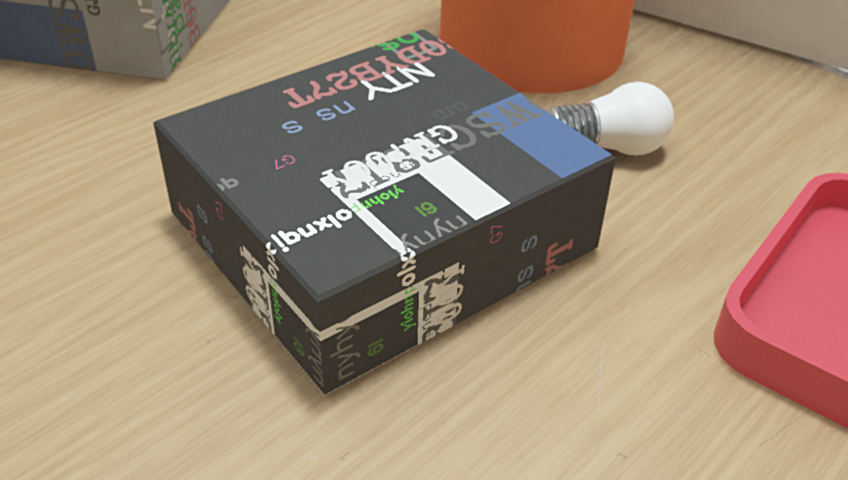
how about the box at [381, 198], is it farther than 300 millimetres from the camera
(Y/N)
N
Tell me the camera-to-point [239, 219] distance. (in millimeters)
186
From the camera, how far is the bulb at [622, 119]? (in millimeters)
239
